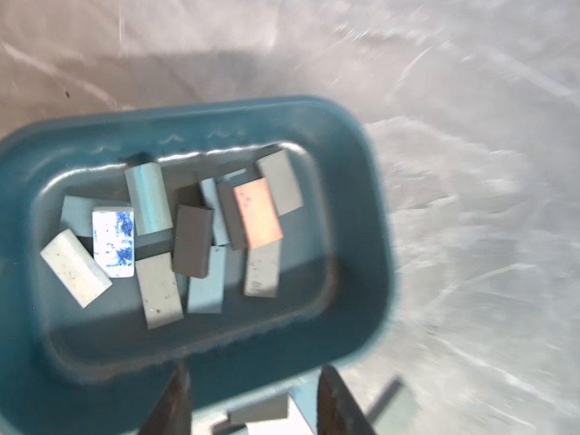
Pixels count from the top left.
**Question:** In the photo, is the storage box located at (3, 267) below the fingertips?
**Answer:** no

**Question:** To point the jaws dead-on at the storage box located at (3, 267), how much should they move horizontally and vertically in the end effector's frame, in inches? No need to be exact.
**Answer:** 6 inches left, then 2 inches down

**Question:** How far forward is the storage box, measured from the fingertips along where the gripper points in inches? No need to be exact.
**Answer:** 4 inches

